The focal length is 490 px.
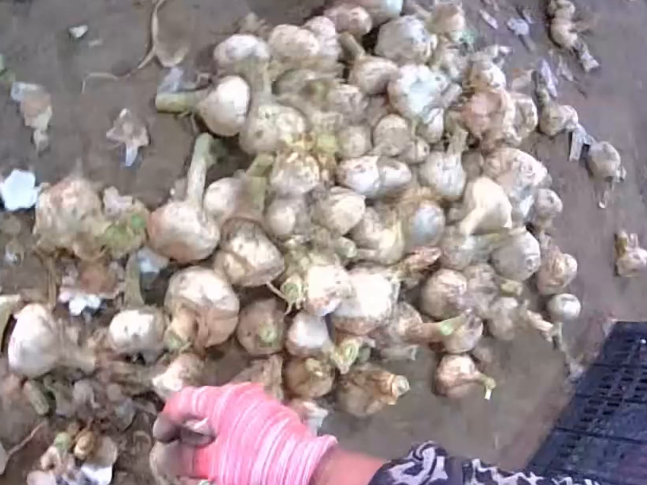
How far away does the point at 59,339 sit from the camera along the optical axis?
37.5 cm

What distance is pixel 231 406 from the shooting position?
0.938 feet

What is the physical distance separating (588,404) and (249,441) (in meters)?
0.626

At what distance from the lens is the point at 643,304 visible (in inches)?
33.92

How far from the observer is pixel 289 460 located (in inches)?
10.70

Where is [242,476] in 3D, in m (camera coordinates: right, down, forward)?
(-0.051, 0.141, 0.269)

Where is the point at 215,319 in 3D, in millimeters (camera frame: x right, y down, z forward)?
(-91, 64, 400)

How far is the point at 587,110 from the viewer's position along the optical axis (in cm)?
83.3

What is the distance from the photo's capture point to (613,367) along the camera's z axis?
70.3 cm

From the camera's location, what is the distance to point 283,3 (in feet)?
1.811

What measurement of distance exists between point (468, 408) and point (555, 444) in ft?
0.602

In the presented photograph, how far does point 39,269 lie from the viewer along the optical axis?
1.308ft

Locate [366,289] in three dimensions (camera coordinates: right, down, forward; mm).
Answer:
(40, 44, 451)

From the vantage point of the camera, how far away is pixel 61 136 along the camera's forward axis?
415mm

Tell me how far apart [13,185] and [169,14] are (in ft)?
0.790
